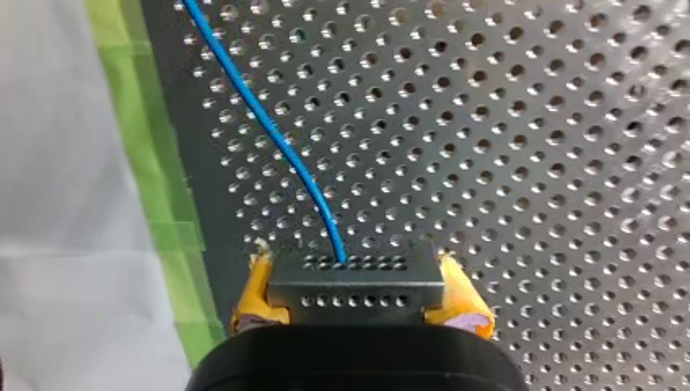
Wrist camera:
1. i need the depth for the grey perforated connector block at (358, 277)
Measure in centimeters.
Maybe 11.1 cm.
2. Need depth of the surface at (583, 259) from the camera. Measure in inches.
Its depth is about 12.2 in.
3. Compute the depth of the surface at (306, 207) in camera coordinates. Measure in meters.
0.338 m.
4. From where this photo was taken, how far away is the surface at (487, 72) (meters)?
0.275 m from the camera.
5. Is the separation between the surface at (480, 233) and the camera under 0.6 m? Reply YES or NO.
YES
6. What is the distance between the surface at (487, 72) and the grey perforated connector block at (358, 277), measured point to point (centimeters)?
roughly 20.3 cm
